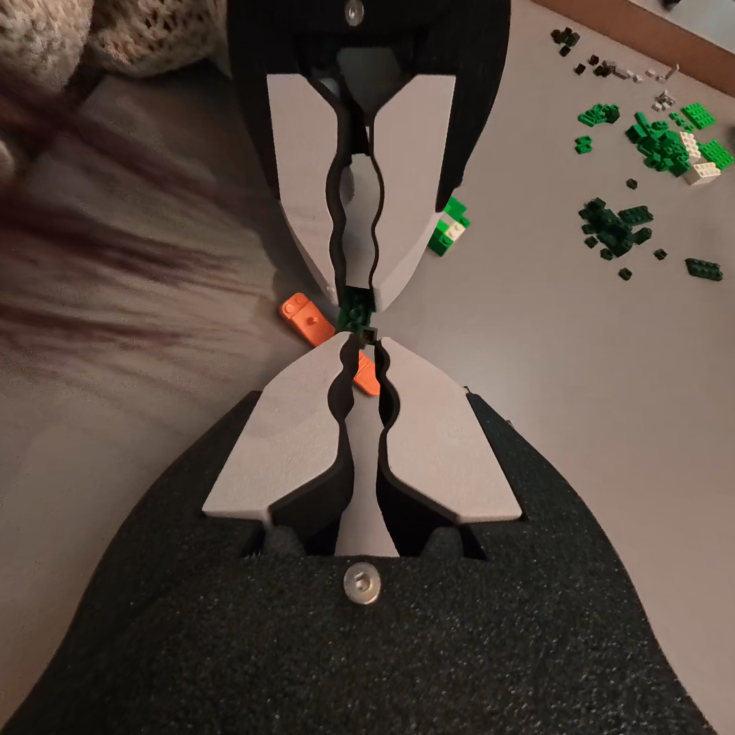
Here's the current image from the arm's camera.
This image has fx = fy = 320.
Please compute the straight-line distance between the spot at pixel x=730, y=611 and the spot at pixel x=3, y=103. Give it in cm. About 47.8 centimeters.
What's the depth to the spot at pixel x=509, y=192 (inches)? About 10.0 inches.
